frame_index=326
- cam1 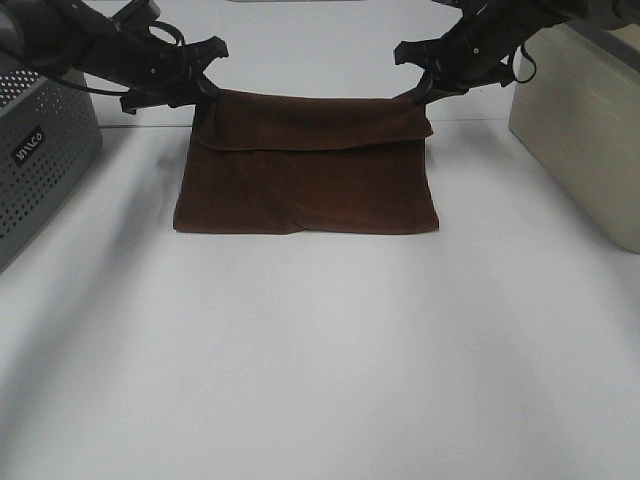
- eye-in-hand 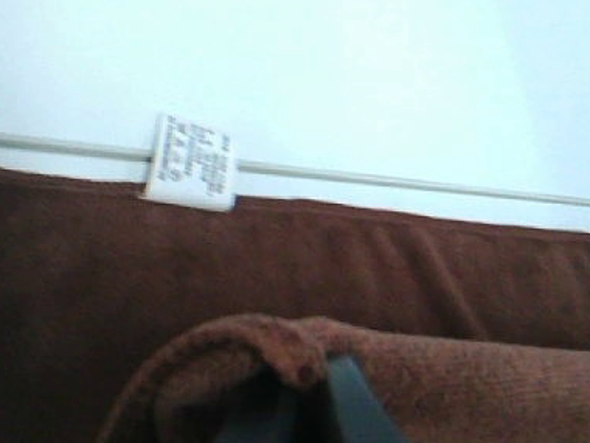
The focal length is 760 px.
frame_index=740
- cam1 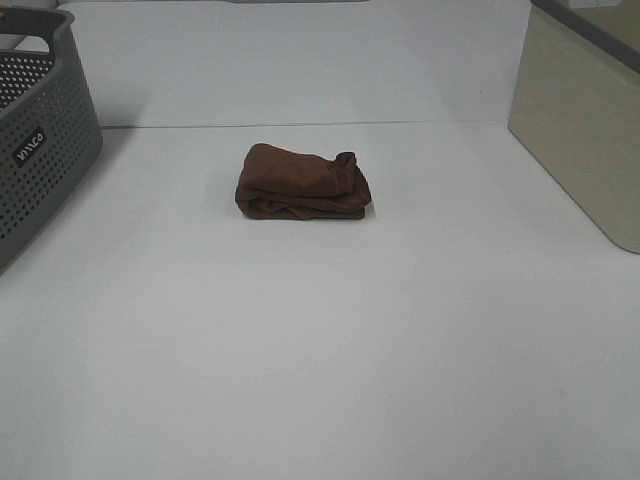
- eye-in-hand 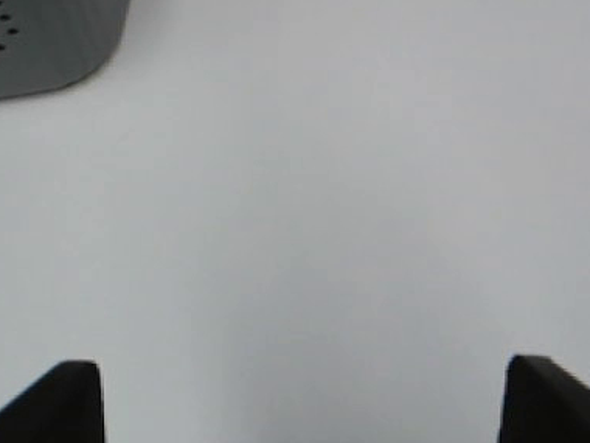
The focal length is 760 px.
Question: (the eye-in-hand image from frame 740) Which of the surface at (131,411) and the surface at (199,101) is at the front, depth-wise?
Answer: The surface at (131,411) and the surface at (199,101) differ in depth, and the closer of them is the surface at (131,411).

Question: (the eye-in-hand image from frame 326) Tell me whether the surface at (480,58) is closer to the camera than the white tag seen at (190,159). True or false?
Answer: false

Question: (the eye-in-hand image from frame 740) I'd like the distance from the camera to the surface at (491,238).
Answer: The depth of the surface at (491,238) is 0.38 m.

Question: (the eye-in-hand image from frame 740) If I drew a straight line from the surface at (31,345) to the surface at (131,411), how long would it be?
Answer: The surface at (31,345) and the surface at (131,411) are 0.06 m apart.

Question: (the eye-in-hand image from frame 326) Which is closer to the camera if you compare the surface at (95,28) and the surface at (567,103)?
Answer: The surface at (95,28) and the surface at (567,103) differ in depth, and the closer of them is the surface at (95,28).

